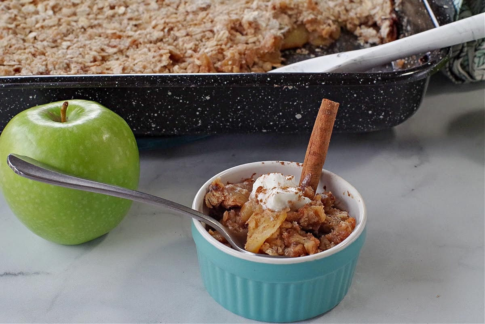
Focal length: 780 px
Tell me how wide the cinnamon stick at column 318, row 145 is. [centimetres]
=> approx. 1.1 cm
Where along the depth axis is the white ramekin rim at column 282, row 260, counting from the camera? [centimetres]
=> approx. 38.2 cm
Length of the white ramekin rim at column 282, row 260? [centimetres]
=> approx. 8.7 cm
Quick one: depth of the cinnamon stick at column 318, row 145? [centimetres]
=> approx. 43.3 cm
